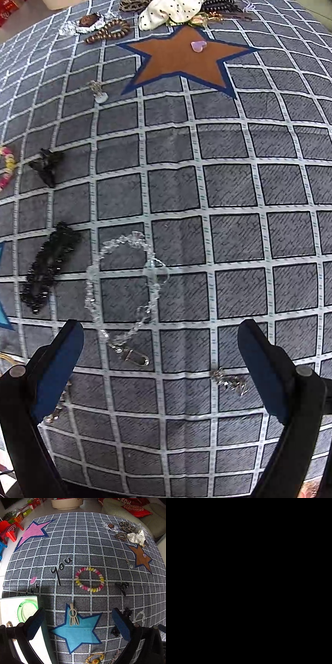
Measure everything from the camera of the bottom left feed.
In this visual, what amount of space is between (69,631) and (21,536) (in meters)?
0.438

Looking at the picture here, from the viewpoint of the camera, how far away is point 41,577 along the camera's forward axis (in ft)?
0.623

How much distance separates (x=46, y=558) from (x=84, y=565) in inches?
4.47

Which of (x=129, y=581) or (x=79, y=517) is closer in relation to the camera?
(x=129, y=581)

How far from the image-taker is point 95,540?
0.783 feet

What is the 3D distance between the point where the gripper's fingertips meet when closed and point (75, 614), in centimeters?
4.9

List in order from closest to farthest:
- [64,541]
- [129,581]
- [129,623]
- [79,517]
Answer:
[129,623] → [129,581] → [64,541] → [79,517]

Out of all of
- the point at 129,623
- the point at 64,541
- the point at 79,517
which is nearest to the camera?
the point at 129,623

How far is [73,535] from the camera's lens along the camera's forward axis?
241mm

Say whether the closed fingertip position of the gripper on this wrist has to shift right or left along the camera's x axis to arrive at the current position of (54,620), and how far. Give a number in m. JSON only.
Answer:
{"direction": "left", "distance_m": 0.059}

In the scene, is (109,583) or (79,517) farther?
(79,517)

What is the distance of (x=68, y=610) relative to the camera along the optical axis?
0.561ft

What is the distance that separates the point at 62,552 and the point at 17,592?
18.1cm

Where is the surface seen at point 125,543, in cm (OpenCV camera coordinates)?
(16.6, -14.8, 24.9)

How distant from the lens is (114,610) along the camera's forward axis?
0.097m

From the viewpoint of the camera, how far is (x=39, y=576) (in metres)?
0.190

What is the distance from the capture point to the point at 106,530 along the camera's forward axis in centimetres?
26.2

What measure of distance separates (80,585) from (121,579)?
0.115 meters

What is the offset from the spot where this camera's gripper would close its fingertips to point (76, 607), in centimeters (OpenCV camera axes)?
(-0.7, 1.8, 4.6)

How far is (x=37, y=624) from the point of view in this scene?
0.237 ft

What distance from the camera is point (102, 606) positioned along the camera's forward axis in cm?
17.8

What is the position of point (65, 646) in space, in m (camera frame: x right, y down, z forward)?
(-0.041, 0.162, 0.141)

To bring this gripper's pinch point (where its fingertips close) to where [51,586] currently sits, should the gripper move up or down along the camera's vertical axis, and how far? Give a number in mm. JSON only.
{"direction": "up", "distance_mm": 29}

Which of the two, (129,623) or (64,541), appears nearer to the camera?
(129,623)

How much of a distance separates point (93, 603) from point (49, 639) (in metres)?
0.140

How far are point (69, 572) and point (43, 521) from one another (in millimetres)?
339

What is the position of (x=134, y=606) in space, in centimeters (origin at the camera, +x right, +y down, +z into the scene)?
(14.9, 7.0, 18.1)
